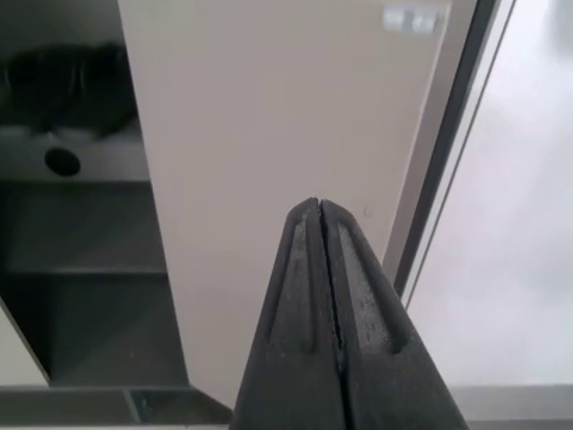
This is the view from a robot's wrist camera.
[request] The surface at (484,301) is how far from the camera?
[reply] Approximately 18.9 inches.
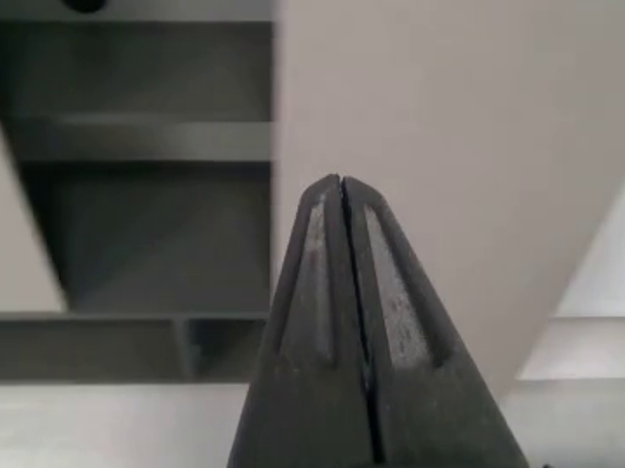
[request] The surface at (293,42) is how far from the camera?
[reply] Approximately 12.0 inches.
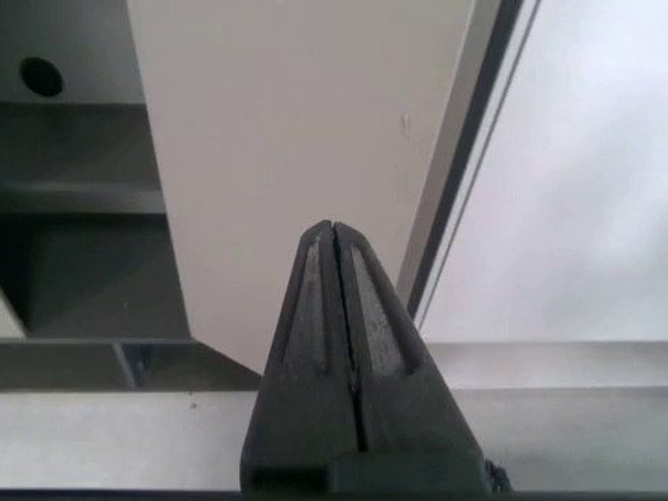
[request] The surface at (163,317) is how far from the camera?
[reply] Approximately 18.6 inches.
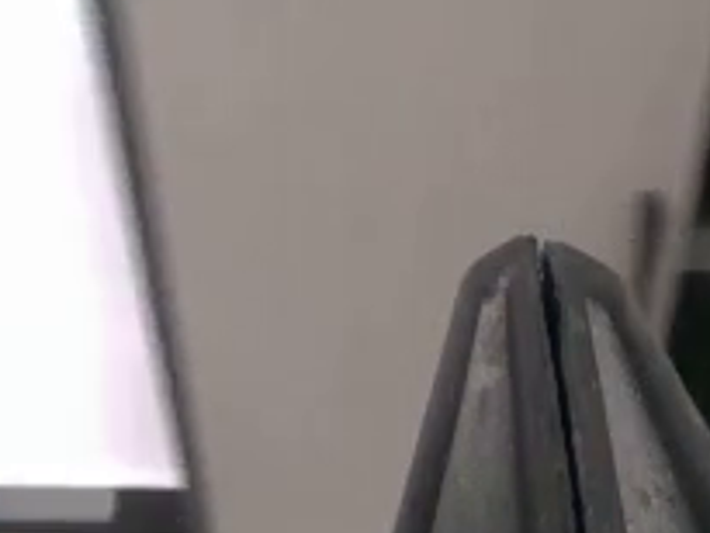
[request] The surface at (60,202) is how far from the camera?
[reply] Approximately 26.7 inches.
